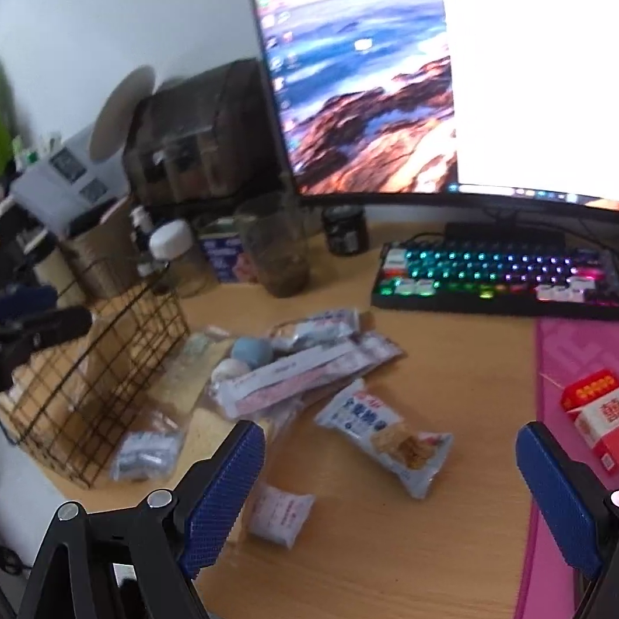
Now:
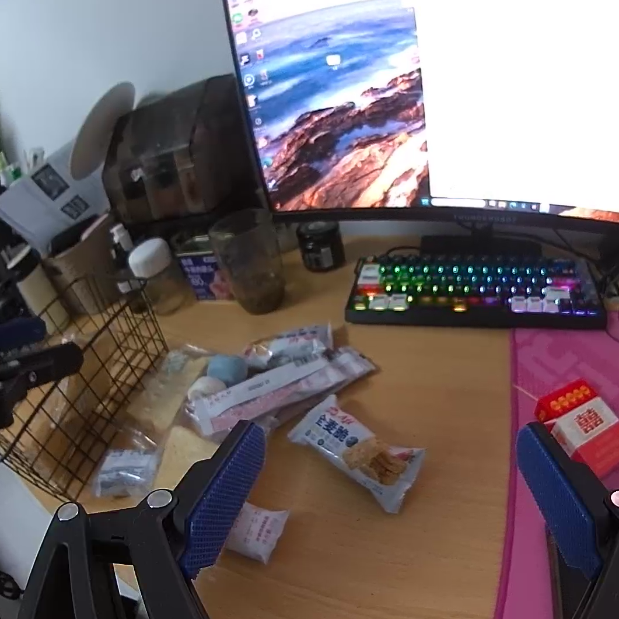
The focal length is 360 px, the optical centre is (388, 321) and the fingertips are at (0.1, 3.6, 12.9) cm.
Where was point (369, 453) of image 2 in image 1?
[397, 437]
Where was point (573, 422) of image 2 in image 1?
[598, 411]
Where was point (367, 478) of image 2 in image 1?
[394, 462]
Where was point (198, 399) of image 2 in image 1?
[222, 382]
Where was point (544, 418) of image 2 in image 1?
[570, 406]
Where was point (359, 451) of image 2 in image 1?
[387, 436]
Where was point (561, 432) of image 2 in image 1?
[586, 420]
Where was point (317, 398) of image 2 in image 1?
[344, 382]
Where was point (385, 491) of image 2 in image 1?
[413, 476]
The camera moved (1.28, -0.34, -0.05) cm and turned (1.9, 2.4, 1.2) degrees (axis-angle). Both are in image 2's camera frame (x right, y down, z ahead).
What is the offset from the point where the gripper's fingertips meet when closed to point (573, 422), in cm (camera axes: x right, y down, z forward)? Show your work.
Same point in image 1: (598, 411)
Lens distortion: too large to triangulate
Depth by eye ≈ 26.5 cm
Right of the camera ≈ 15.5 cm
Down from the camera ≈ 8.4 cm
Offset = (right, down, depth) − fingertips = (15.5, 8.4, 26.5) − (0.1, 3.6, 12.9) = (15.4, 4.8, 13.6) cm
Would closing now pinch that exact spot? no
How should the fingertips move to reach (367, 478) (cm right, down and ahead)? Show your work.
Same point in image 1: (394, 462)
Lens distortion: too large to triangulate
Depth by eye ≈ 25.9 cm
Right of the camera ≈ -1.7 cm
Down from the camera ≈ 12.0 cm
Offset = (right, down, depth) − fingertips = (-1.7, 12.0, 25.9) − (0.1, 3.6, 12.9) = (-1.8, 8.4, 13.0) cm
Would closing now pinch that exact spot? no
